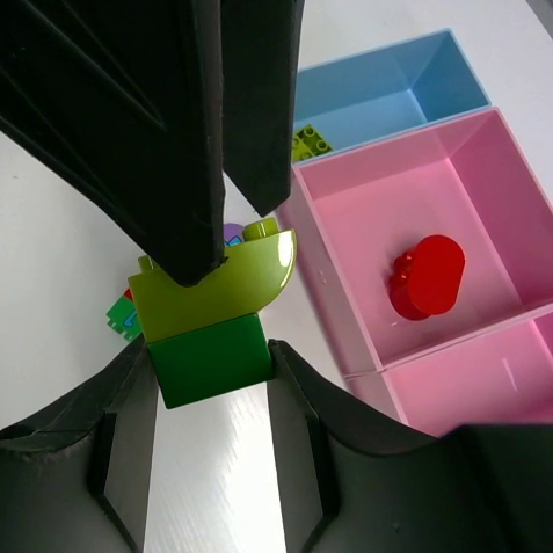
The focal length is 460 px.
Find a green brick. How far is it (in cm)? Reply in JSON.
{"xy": [220, 358], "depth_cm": 12.5}
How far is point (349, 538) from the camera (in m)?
0.06
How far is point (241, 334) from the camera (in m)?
0.12
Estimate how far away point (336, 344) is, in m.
0.35
